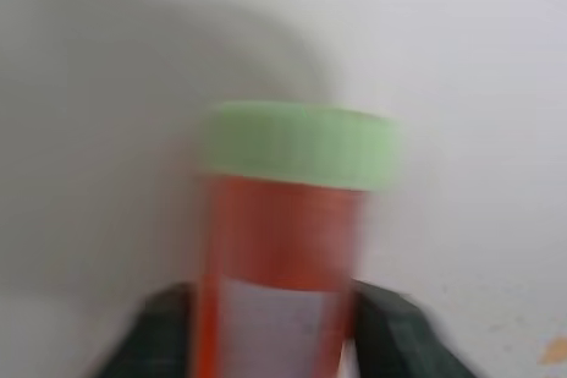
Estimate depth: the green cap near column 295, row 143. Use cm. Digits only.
8.5
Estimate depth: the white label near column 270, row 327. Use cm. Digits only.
9.2
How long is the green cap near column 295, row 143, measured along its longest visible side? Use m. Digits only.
0.037
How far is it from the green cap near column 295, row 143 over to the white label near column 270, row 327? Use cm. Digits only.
3.4
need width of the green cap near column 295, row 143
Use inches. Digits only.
0.6
